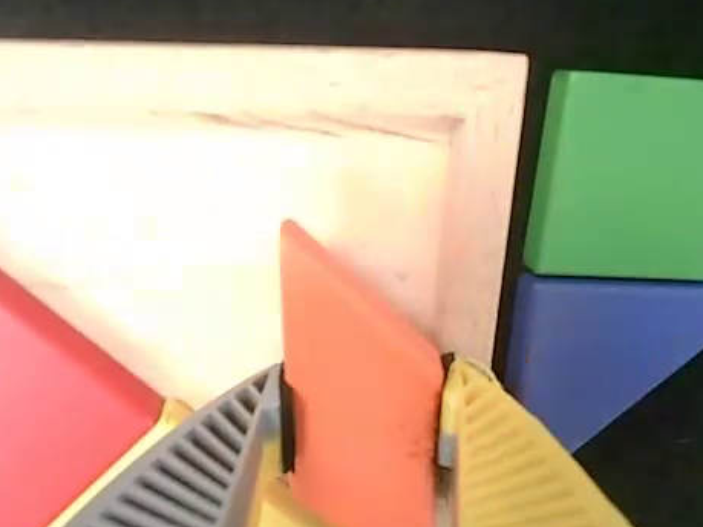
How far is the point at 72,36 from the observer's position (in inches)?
4.39

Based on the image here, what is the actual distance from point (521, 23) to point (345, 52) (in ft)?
0.105

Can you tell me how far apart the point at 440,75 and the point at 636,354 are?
6.5 cm

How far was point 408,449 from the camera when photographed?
122 millimetres

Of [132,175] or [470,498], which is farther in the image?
[132,175]

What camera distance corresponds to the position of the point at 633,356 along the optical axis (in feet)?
0.439

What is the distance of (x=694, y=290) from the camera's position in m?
0.131

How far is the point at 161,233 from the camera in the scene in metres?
0.121

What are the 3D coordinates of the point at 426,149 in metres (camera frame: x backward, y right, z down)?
(-0.122, 0.013, -0.020)

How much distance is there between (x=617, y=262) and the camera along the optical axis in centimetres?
12.7

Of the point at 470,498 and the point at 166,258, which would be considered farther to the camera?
the point at 166,258

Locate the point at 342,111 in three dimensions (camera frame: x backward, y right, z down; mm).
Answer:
(-117, -2, -25)

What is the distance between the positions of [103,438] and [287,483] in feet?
0.114

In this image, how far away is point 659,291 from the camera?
0.427 ft

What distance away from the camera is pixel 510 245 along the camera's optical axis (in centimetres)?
13.1

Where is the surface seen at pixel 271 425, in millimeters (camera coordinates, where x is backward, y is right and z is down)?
(-114, -13, 27)

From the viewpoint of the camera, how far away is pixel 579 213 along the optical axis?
0.404 feet

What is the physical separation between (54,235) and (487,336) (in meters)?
0.080

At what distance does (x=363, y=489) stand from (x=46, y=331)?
0.205 ft

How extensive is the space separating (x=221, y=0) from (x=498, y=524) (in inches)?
3.49
